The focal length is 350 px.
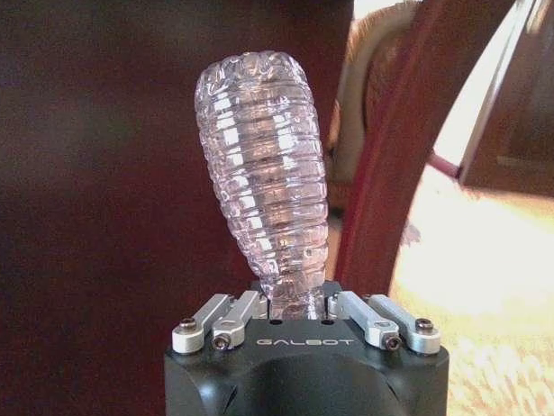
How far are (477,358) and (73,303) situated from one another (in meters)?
0.866

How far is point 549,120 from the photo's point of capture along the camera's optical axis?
173.2 centimetres

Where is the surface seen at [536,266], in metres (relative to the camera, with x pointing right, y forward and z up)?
(0.892, 1.204, -0.200)

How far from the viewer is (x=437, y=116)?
352mm

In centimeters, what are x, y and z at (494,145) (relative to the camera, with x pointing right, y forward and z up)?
(112.2, 180.5, 32.3)

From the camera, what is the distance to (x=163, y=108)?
0.662m

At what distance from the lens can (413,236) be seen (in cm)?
129.3

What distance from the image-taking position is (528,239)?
139.7 centimetres

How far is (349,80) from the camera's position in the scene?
1055 mm

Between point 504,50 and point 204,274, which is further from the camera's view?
point 504,50

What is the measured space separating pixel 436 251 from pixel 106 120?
1071 mm

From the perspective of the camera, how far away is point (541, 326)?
2.994ft

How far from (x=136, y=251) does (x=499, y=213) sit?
1.568 m

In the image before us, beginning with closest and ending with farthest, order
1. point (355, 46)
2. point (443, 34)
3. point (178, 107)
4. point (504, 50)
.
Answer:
1. point (443, 34)
2. point (178, 107)
3. point (355, 46)
4. point (504, 50)

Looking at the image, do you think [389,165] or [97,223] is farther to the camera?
[97,223]

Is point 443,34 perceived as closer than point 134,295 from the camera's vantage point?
Yes

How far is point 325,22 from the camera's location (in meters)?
0.629

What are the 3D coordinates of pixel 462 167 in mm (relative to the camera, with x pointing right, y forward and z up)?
(1014, 1920, 225)

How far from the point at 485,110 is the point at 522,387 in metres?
1.452

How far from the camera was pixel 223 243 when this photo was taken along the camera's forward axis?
802 millimetres

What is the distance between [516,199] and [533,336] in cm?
118.1

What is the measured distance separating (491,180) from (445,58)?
1.854 meters

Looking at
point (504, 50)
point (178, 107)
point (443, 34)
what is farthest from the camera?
point (504, 50)
